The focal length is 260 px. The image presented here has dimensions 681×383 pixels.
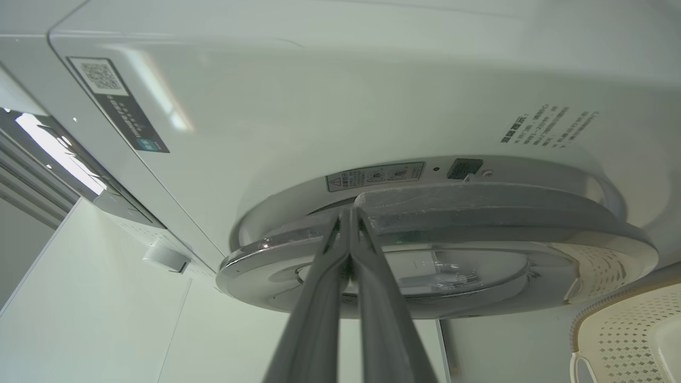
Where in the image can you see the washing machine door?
[479, 213]

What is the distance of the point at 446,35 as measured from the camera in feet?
0.326

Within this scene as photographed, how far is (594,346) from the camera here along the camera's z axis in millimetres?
380

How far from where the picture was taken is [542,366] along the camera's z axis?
61.8cm

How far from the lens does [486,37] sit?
98mm
